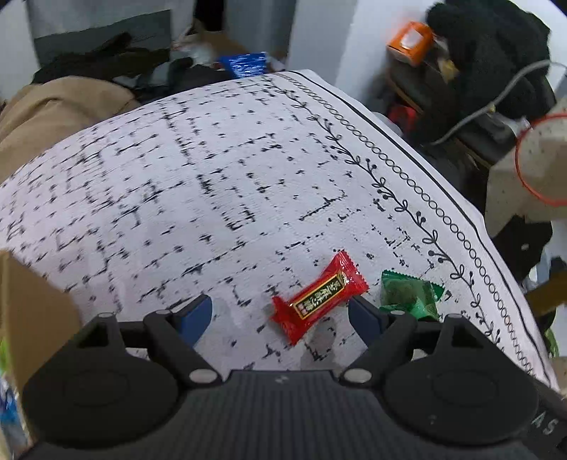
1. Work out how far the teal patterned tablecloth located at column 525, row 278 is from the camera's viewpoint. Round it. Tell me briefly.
I don't see the teal patterned tablecloth anywhere in the frame.
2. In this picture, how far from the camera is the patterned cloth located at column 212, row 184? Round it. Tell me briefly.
I'd say 23 cm.
